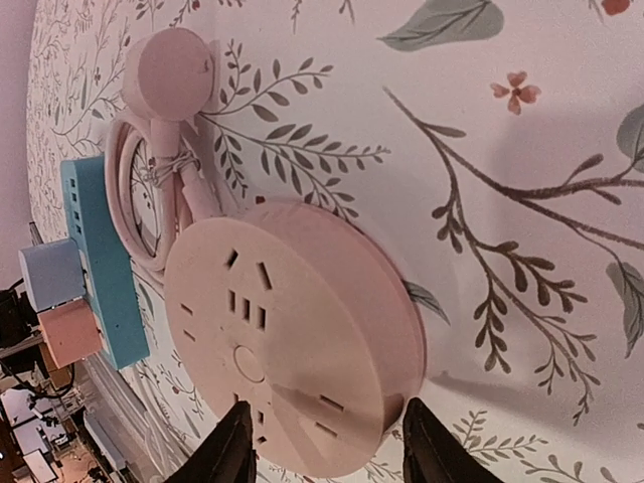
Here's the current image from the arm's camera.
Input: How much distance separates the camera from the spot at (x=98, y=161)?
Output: 0.182 m from the camera.
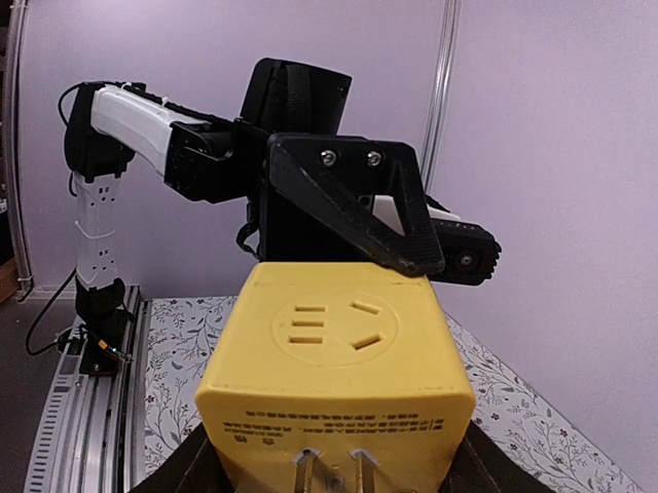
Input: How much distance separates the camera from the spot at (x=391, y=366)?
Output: 0.070 m from the camera.
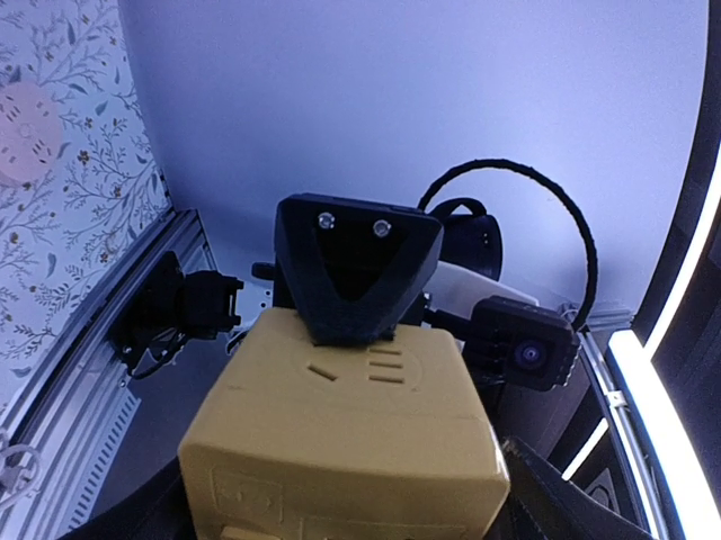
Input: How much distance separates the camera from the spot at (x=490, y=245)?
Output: 0.242 m from the camera.
